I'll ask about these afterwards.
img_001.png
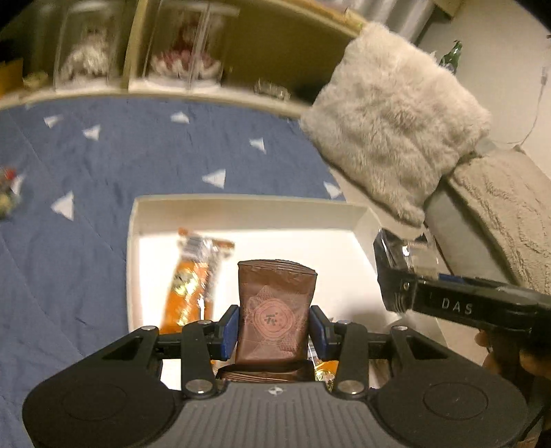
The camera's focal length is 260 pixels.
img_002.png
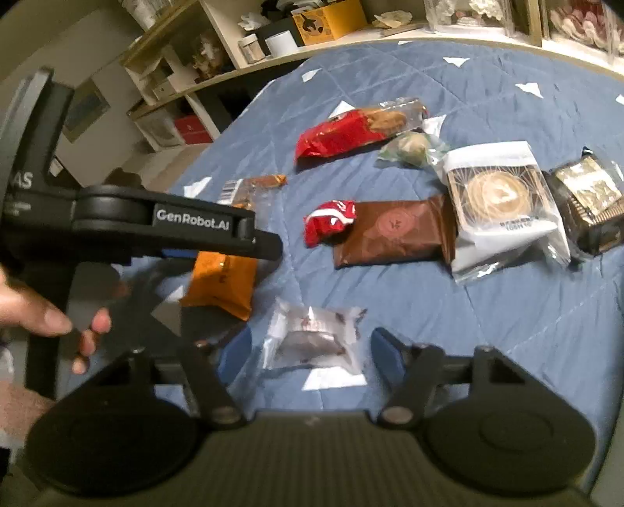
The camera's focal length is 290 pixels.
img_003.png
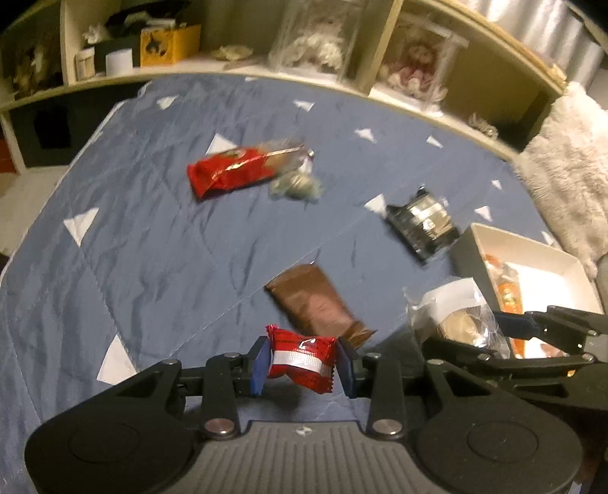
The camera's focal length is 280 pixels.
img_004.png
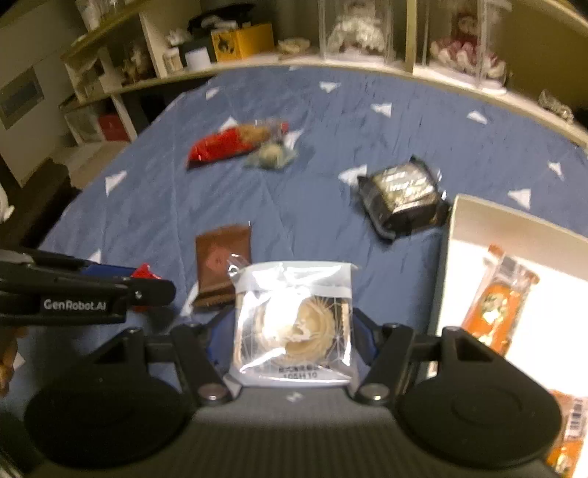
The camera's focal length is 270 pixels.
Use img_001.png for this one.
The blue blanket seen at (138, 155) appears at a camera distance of 13 inches.
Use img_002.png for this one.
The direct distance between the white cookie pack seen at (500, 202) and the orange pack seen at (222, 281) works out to 7 inches.
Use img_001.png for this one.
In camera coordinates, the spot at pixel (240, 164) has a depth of 15 inches.
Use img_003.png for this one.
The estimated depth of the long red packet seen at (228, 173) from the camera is 10 inches.
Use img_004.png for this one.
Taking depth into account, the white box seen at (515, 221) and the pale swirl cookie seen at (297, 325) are 9 inches apart.
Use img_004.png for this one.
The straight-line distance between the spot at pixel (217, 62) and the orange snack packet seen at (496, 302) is 32 inches.
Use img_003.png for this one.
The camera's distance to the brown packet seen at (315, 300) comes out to 9 inches.
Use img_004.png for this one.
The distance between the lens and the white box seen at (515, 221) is 7 inches.
